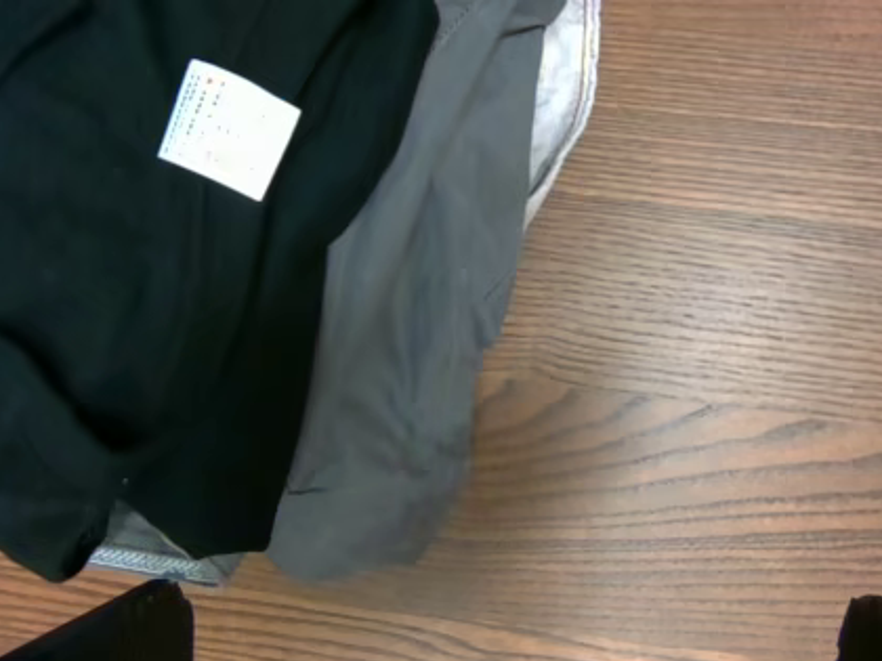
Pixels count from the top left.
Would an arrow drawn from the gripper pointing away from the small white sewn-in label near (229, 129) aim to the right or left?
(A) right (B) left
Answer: (A) right
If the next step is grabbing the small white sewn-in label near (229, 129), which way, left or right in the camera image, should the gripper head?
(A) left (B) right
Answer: (A) left
